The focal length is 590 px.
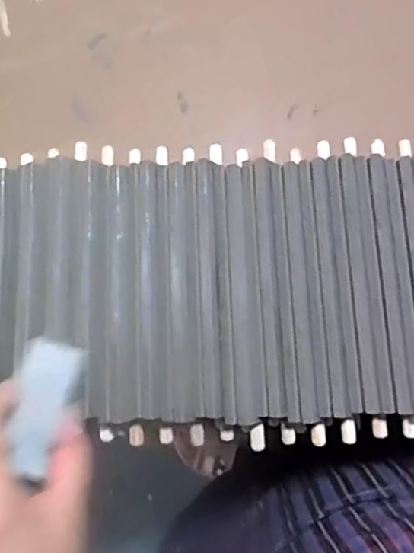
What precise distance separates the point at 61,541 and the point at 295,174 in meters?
0.237

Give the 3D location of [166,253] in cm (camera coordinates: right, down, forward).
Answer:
(-2.5, -1.5, 36.8)

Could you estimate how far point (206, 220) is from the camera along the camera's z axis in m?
0.370

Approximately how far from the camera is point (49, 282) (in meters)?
0.365

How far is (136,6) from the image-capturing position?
47.5 centimetres

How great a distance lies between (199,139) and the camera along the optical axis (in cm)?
48.4

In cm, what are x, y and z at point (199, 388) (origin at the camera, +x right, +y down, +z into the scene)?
(-0.5, 6.4, 36.0)

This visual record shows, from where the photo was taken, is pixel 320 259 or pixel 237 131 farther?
pixel 237 131

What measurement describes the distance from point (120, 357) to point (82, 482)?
2.84 inches

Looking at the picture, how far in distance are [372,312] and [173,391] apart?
5.01 inches

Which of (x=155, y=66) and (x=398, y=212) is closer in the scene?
(x=398, y=212)

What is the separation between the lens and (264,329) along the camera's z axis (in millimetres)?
367

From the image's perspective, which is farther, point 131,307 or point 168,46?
point 168,46

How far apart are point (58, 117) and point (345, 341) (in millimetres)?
282

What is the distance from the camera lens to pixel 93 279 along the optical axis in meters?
0.367

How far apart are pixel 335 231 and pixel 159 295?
0.116 metres

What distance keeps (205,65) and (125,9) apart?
0.084 metres

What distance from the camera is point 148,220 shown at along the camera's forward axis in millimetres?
369

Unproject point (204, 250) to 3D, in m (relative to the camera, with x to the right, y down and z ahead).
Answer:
(-0.002, -0.017, 0.369)

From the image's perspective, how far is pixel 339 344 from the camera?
0.365m

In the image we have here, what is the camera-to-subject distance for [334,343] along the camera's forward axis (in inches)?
14.37
